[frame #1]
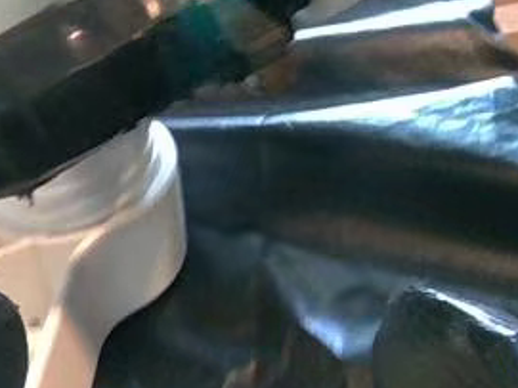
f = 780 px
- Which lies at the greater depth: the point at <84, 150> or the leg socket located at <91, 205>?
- the leg socket located at <91, 205>
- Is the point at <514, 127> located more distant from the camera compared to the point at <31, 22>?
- yep
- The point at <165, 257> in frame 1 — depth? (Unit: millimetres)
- 191 mm
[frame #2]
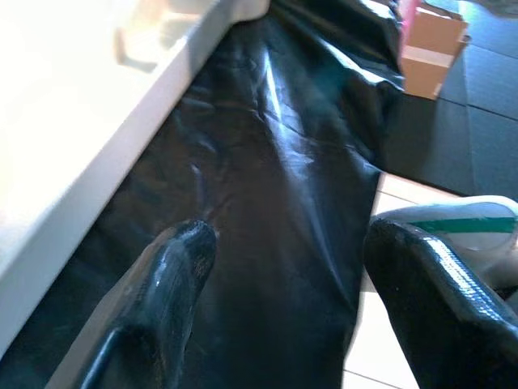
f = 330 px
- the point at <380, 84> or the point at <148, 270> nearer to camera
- the point at <148, 270>
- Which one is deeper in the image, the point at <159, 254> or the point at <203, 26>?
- the point at <203, 26>
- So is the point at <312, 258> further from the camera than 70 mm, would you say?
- yep
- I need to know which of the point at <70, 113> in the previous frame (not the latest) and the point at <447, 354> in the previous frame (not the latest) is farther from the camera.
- the point at <70, 113> in the previous frame (not the latest)
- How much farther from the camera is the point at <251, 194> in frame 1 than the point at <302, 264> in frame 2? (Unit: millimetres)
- 78 mm
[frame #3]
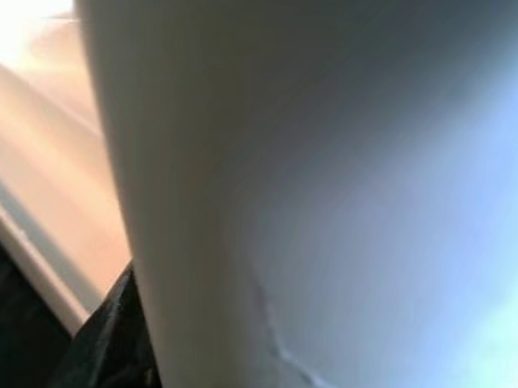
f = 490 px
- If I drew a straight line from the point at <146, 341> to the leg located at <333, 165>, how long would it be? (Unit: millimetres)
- 37 mm
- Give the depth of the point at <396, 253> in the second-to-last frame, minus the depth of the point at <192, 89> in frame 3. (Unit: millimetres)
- 40 mm
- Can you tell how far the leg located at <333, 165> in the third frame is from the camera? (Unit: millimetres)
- 44 mm
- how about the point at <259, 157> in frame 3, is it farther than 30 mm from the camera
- yep
